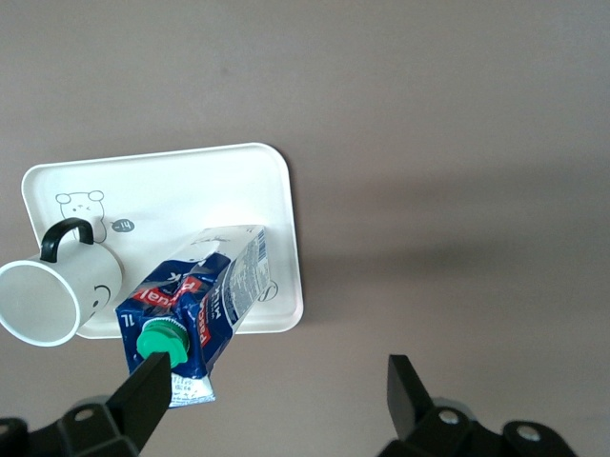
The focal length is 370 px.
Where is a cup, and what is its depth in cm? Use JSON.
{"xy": [51, 294], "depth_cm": 42.7}
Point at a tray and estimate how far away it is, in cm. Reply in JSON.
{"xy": [147, 204], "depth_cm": 41.6}
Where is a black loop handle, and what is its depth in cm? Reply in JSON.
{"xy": [53, 235], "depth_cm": 36.0}
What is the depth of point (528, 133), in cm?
36.1
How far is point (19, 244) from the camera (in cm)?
44.7
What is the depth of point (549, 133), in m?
0.36
